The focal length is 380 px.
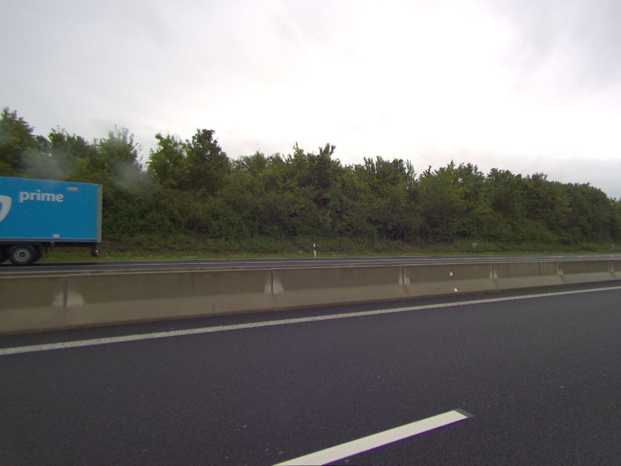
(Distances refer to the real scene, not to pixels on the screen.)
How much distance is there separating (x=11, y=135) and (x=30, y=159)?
7.30 feet

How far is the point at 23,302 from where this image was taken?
5.84m

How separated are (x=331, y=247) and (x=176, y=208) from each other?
13.8 m

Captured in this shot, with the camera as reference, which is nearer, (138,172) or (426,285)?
(426,285)

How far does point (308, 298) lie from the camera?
26.3 ft

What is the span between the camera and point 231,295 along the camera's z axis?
7374 mm

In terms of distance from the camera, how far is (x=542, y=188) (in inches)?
2604

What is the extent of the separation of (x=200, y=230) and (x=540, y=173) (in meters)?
63.4

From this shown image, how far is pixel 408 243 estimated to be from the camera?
4203 centimetres

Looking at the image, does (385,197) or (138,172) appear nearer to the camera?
(138,172)

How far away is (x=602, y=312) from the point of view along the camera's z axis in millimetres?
7663

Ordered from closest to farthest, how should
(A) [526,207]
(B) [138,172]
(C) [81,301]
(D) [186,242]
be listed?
(C) [81,301], (D) [186,242], (B) [138,172], (A) [526,207]

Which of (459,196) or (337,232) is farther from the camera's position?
(459,196)

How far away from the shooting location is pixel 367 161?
46.2 metres

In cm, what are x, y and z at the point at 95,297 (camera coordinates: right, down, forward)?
(-349, 101, 630)

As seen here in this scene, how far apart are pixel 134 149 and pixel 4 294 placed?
99.0 ft

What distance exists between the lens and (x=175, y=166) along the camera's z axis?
3206 cm

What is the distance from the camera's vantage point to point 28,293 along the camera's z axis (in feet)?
19.3

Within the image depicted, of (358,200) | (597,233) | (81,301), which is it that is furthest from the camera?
(597,233)

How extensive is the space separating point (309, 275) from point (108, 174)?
2595cm

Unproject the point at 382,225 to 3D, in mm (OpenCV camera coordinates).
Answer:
(7897, -820, 41455)

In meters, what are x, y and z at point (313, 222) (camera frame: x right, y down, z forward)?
(0.32, -0.95, 36.08)

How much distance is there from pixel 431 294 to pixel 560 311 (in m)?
2.83
